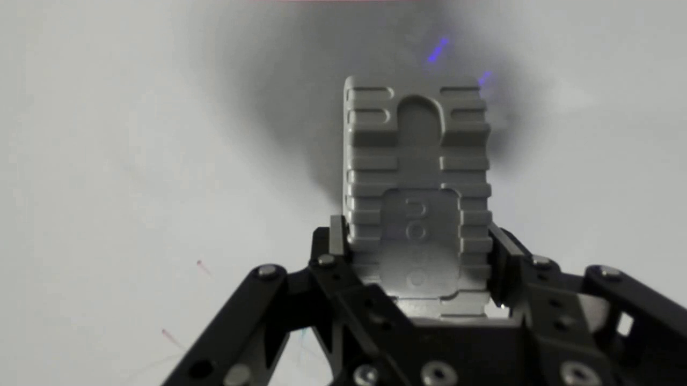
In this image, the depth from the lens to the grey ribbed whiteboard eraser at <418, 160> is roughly 13.9 cm.
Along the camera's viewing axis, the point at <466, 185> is 13.7 cm out.
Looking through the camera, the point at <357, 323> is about 8.8 cm away.
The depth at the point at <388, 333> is 8.4 cm.
